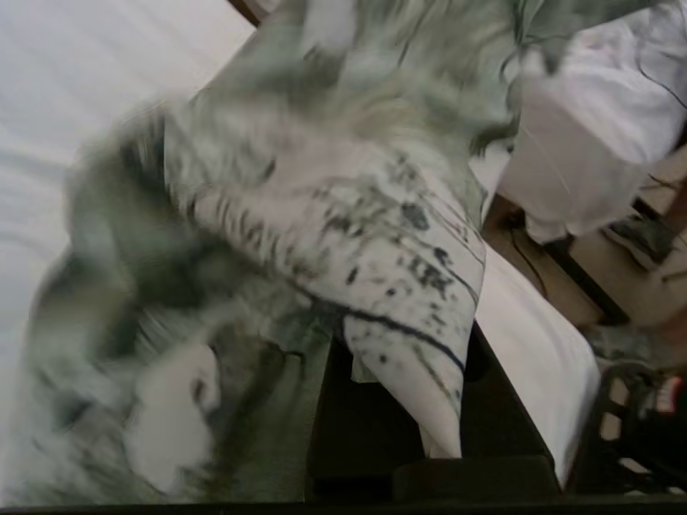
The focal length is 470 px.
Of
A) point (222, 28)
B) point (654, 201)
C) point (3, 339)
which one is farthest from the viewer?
point (654, 201)

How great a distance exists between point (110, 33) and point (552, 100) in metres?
0.78

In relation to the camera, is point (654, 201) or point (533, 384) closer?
point (533, 384)

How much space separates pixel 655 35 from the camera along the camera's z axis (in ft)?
3.31

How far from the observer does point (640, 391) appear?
0.47 meters

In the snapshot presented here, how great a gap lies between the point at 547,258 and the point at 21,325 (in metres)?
1.49

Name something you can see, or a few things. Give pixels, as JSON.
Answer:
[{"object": "shirt", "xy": [320, 215]}]

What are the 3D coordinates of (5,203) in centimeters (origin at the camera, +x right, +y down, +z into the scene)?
(-29.2, -4.7, 40.4)

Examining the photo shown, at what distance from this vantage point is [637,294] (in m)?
1.61

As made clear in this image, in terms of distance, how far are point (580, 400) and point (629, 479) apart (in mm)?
98

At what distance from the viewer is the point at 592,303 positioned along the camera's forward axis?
1499mm

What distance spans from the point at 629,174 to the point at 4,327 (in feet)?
3.45

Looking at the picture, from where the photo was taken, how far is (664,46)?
1015 millimetres

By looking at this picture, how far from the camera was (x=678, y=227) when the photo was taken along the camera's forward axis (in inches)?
63.35

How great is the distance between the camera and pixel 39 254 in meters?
0.39

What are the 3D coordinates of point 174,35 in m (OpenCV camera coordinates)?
(-0.198, -0.262, 0.552)

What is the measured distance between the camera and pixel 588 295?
1504mm

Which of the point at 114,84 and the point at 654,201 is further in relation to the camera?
the point at 654,201
